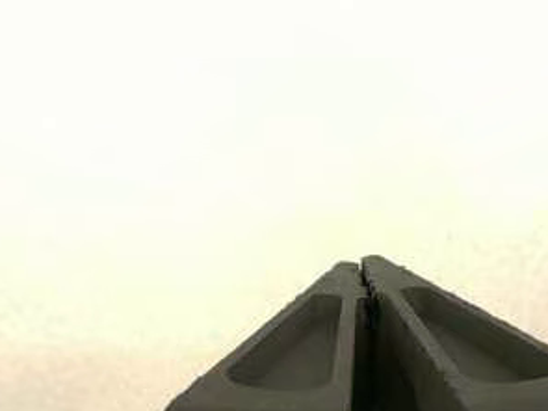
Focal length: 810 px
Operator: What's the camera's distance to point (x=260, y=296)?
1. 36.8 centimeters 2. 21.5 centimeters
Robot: 1
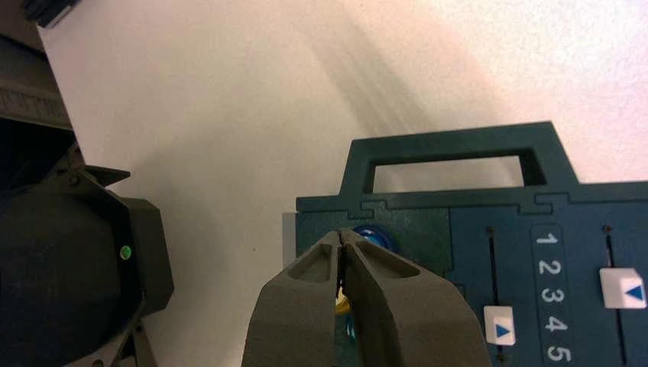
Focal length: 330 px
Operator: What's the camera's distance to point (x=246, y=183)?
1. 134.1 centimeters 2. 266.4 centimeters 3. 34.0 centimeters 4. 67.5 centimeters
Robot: 3
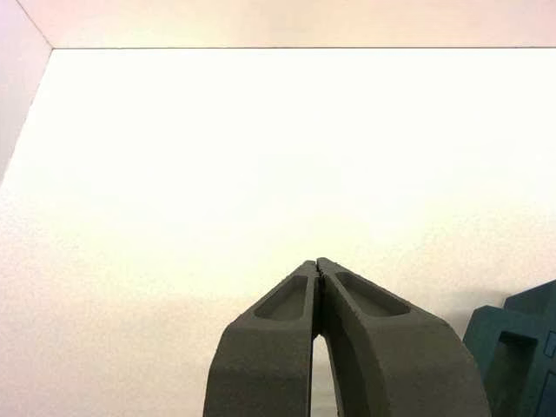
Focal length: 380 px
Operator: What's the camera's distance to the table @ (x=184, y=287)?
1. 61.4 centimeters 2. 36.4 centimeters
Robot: 2
